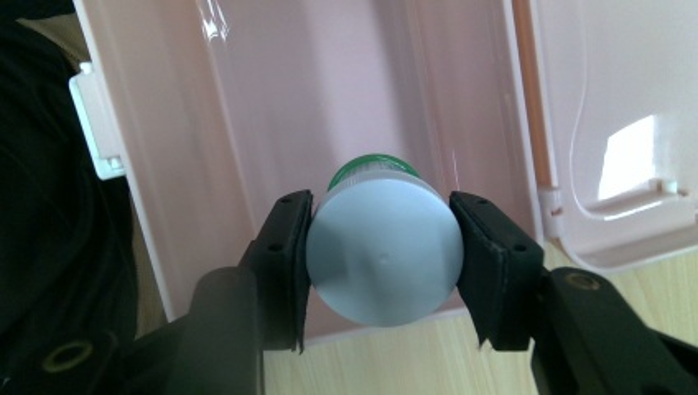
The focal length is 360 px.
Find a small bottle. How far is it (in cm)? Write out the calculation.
Pixel: (384, 259)
Endpoints: (317, 210), (457, 280)
Span in the image = sqrt((457 - 317)^2 + (280 - 210)^2) = 157 px
True span ≈ 3.9 cm
Distance = focal length * true span / span in the image = 360 * 3.9 / 157 = 8.9 cm
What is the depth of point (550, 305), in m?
0.07
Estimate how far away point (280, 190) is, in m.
0.27
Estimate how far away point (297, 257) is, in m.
0.08
